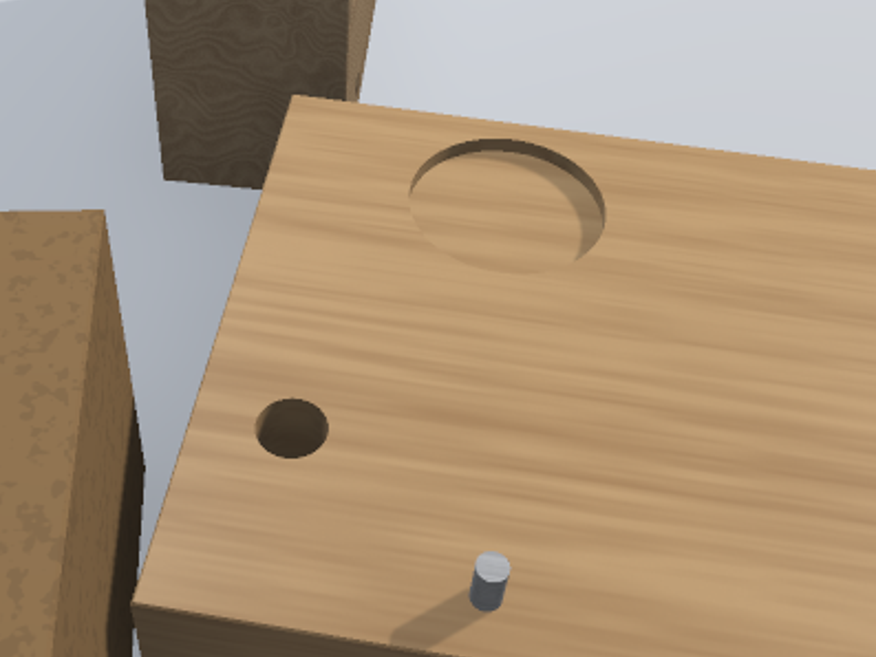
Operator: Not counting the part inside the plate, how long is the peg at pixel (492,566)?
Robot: 1.2 cm
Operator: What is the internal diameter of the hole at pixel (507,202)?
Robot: 5.3 cm
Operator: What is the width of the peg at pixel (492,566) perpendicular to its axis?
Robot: 0.7 cm
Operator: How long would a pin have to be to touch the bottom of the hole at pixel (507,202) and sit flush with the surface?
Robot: 0.5 cm
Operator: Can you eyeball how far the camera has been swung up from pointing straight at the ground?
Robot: 41°
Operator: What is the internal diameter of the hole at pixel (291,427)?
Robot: 1.6 cm
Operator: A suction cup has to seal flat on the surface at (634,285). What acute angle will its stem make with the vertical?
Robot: 0°
